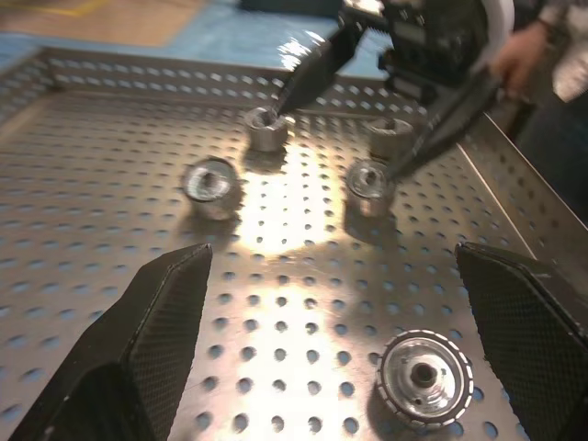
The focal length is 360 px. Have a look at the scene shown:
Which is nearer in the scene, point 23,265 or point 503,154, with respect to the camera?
point 23,265

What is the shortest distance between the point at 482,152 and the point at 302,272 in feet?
0.684

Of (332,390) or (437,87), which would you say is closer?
(332,390)

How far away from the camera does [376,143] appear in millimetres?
310

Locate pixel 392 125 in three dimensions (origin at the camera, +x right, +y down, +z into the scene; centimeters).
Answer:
(8.7, -8.4, 31.3)

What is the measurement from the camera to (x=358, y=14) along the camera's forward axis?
19.7cm

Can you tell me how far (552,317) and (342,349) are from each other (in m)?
0.118

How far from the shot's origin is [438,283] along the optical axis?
203mm

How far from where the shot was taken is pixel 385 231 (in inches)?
9.19

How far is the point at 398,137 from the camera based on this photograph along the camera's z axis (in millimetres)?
301

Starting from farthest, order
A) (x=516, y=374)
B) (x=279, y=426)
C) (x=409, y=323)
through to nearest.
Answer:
(x=409, y=323) → (x=279, y=426) → (x=516, y=374)

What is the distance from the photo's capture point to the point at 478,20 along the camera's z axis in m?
0.183

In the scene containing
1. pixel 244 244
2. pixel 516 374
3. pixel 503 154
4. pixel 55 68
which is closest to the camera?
pixel 516 374

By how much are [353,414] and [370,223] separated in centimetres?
12.2

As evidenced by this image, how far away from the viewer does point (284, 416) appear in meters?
0.147

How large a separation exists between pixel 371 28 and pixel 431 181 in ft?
0.418

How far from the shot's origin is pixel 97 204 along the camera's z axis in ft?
0.766

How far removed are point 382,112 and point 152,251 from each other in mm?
263

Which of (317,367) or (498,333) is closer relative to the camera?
(498,333)

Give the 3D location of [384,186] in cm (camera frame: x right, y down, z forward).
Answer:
(6.2, -2.4, 24.2)

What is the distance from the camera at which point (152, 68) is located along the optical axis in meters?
0.346

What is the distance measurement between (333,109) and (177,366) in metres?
0.326

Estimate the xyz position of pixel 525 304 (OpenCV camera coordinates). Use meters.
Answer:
(0.047, 0.017, 0.071)
